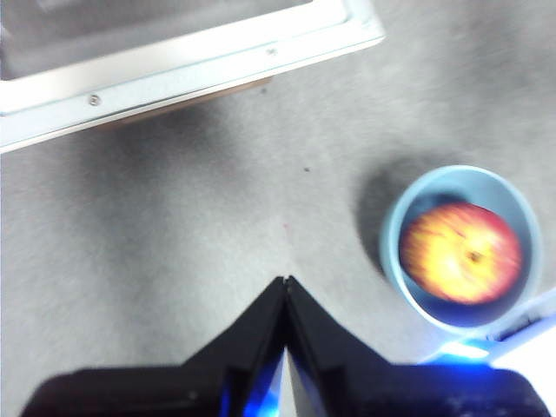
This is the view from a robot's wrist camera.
I need to line up with the blue bowl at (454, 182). How far sideways? [m] Format: JSON Count right as positive.
Answer: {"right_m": 0.132}
Horizontally speaking, is the apple right of the tool tip? Format: JSON
Answer: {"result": true}
How far in the gripper's pointing direction does the apple lie beyond the fingertips? [m] Format: JSON
Answer: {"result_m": 0.125}
